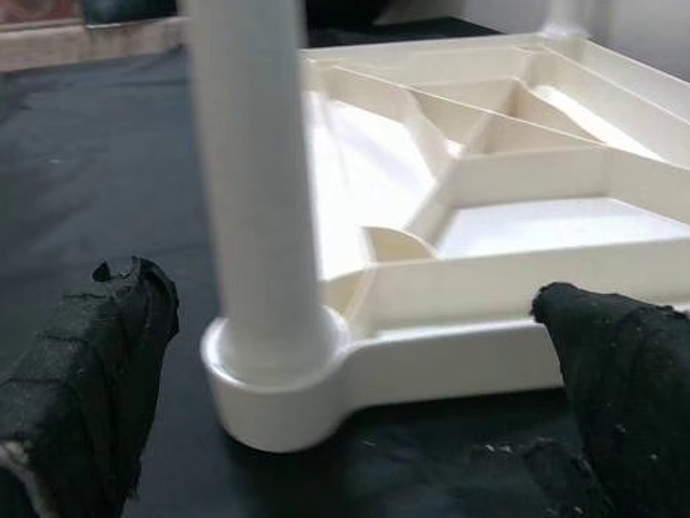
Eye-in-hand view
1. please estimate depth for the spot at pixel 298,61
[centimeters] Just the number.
15.6
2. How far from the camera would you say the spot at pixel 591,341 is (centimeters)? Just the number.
9.1
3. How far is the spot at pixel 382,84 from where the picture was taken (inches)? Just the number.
17.7
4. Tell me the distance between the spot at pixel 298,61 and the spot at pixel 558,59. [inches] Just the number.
16.0
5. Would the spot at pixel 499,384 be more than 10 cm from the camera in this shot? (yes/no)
Yes
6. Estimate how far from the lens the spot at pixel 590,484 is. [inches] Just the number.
3.6
